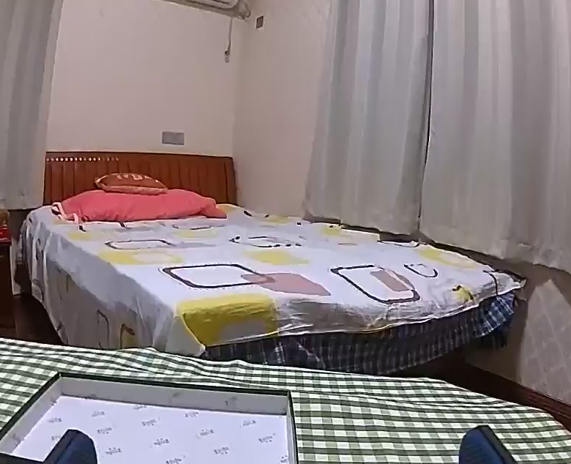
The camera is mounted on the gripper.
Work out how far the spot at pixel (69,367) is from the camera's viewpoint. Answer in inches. 25.0 inches.
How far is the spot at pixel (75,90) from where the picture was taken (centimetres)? 254.1 centimetres.
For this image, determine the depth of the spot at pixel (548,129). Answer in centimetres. 150.2 centimetres.
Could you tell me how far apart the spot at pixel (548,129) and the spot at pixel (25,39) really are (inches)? 106.1 inches.
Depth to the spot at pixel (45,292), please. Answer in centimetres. 176.5 centimetres.
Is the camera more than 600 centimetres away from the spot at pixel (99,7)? No.
